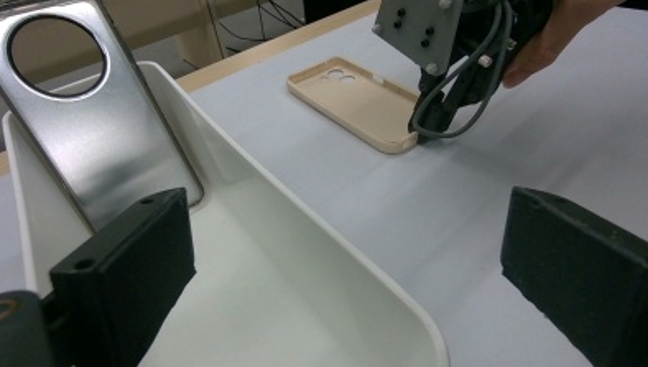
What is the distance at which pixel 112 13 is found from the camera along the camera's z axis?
4.484ft

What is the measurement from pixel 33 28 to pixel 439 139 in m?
1.555

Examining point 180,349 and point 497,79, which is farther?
point 497,79

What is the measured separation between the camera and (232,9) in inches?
65.03

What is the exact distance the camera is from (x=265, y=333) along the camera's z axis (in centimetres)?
20.0

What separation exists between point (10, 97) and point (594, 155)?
415 millimetres

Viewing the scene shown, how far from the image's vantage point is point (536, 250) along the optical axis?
0.261ft

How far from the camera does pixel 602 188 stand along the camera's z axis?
25.9 cm

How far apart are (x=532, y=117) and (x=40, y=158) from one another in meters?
0.390

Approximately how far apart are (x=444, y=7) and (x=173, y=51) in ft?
7.757

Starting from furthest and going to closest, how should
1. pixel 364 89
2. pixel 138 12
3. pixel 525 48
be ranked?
1. pixel 138 12
2. pixel 364 89
3. pixel 525 48

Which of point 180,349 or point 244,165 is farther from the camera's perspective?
point 180,349

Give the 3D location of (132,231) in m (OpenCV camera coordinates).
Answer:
(-0.039, 0.010, 0.073)

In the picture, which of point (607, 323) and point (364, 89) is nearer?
point (607, 323)

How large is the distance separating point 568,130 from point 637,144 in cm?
4.8

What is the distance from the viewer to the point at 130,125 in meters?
0.248

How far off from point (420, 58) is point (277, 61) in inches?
11.33

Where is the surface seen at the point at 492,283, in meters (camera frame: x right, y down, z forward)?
(0.100, 0.059, 0.213)

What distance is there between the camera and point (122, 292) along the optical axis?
0.067m

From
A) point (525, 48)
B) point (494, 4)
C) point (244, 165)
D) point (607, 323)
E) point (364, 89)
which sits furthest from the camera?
point (364, 89)

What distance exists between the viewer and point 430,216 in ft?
0.832

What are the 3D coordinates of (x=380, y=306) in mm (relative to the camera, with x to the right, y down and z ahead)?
(19, 42, 123)

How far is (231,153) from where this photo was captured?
0.596ft
